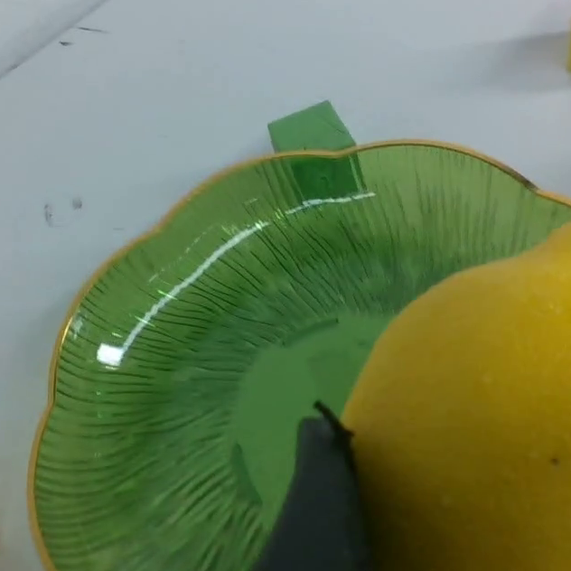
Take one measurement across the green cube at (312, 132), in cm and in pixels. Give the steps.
Physical size ≈ 3.6 cm
Edges: (273, 148), (342, 122)
Size in the image = sqrt((342 - 273)^2 + (148 - 122)^2) = 74 px
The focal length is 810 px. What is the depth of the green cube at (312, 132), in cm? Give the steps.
Distance = focal length * physical size / size in the image = 810 * 3.6 / 74 = 39.4 cm
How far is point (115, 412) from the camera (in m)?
0.341
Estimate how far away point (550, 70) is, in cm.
44.7
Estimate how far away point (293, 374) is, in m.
0.355
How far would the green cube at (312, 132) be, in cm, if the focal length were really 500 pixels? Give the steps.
Distance = focal length * physical size / size in the image = 500 * 3.6 / 74 = 24.3 cm
